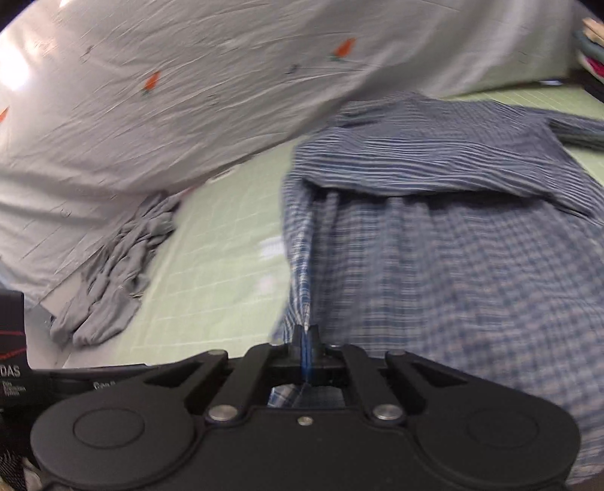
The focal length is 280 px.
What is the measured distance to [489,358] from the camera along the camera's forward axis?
0.526ft

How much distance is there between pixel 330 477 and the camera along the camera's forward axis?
3.9cm

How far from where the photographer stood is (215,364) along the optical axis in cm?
8.1

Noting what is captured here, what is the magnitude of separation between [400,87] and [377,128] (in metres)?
0.18

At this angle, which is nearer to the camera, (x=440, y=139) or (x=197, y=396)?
(x=197, y=396)

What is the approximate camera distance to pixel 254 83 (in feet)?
1.78

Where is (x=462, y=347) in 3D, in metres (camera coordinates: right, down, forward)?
(0.111, 0.062, 0.177)

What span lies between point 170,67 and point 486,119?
683 millimetres

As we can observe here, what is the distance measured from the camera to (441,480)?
0.113 ft

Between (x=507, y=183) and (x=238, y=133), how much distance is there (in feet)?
1.94

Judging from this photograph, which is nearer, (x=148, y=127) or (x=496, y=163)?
(x=496, y=163)

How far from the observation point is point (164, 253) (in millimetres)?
524

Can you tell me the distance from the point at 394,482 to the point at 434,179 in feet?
1.03

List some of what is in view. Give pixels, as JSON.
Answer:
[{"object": "blue checked shirt", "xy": [434, 264]}]

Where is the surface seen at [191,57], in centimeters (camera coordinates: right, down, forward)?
(-26.9, -47.1, 48.5)

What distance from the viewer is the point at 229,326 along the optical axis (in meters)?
0.32

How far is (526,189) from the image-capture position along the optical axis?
0.24 m

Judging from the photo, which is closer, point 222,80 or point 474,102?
point 474,102
